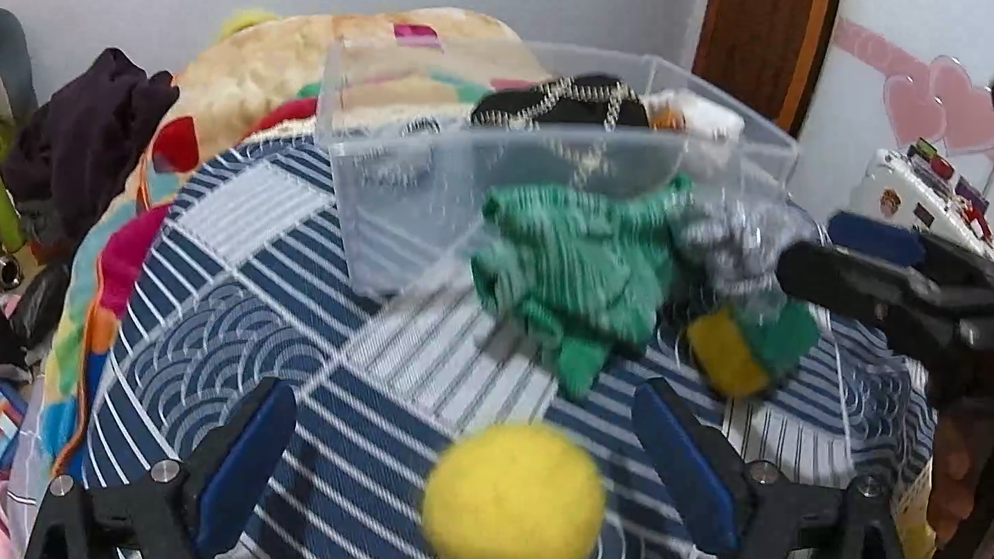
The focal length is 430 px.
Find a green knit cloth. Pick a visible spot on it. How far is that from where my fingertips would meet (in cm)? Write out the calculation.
Where the fingertips would meet: pixel (463, 374), depth ≈ 13.1 cm
Green knit cloth: pixel (580, 267), depth ≈ 14.0 cm
Ahead = object depth − fingertip depth = 14.0 − 13.1 = 0.9 cm
Right of the fingertips ≈ 3.9 cm
Down from the fingertips ≈ -3.3 cm
Total distance = √(ahead² + right² + down²) = √(0.9² + 3.9² + (-3.3)²) = 5.2 cm
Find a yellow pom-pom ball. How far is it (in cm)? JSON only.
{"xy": [515, 501], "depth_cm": 8.5}
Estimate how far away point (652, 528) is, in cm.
10.8
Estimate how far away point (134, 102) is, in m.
0.471
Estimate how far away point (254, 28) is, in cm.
63.7
